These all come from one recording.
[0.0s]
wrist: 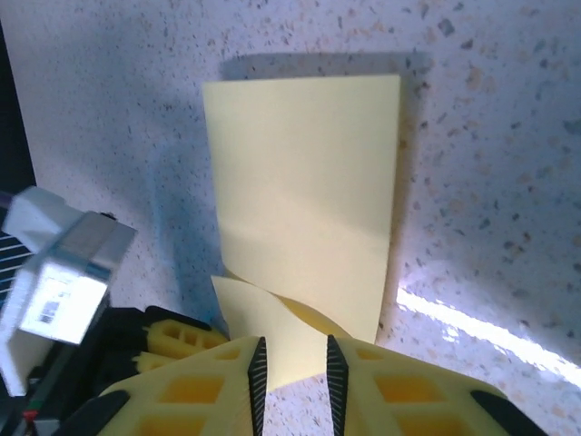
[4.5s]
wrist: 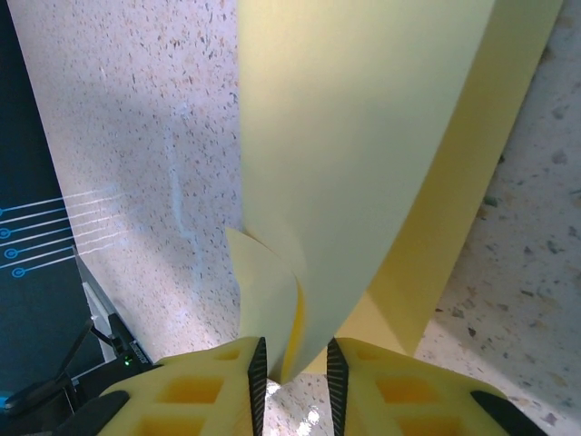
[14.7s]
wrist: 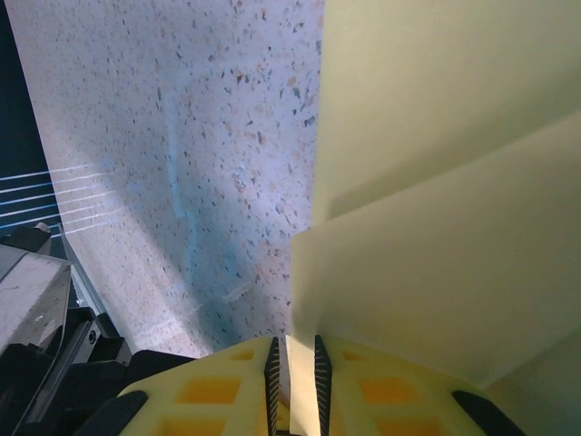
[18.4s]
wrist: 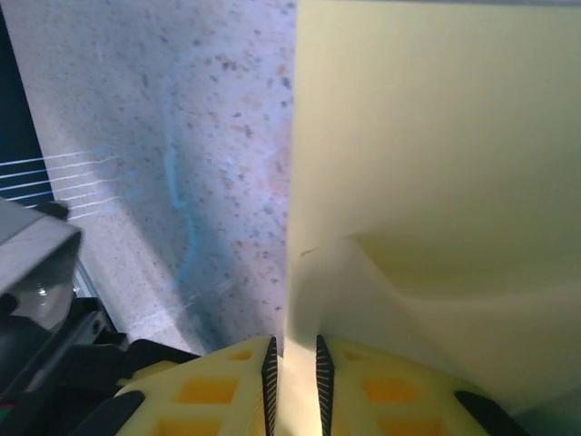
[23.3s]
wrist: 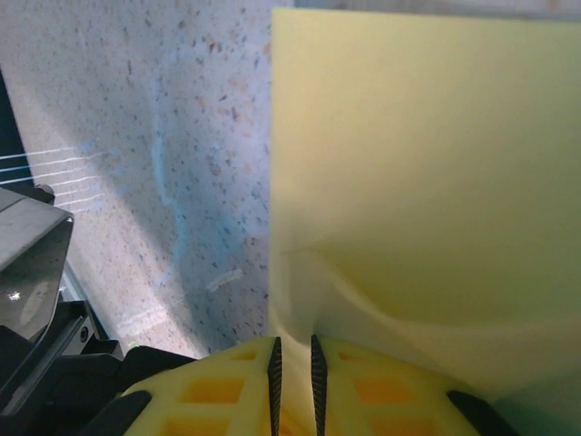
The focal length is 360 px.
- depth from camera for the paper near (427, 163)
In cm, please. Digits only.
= 5.9
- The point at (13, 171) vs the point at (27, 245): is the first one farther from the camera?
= yes
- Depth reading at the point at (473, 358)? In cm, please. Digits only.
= 6.2
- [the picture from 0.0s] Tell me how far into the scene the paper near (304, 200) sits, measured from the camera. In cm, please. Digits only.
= 14.2
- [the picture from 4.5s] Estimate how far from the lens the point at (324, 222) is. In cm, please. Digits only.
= 11.8
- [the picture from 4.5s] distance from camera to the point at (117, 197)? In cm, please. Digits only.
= 31.3
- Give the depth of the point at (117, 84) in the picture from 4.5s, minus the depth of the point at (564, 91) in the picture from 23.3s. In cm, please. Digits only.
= 19.2
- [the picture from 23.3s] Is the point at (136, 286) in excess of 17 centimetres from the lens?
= yes
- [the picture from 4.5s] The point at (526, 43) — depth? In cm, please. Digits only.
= 6.5
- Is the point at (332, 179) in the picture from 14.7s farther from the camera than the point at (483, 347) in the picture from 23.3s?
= yes
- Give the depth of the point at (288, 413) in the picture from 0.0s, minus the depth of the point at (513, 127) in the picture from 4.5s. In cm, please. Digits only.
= 11.5
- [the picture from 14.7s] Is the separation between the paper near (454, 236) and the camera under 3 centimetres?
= no
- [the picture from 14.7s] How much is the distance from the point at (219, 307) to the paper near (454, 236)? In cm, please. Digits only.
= 12.6
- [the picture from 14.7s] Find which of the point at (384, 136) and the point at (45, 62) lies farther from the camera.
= point at (45, 62)
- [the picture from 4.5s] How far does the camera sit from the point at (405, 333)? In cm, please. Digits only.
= 10.4
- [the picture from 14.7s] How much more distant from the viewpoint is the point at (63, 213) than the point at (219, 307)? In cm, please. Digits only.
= 33.3
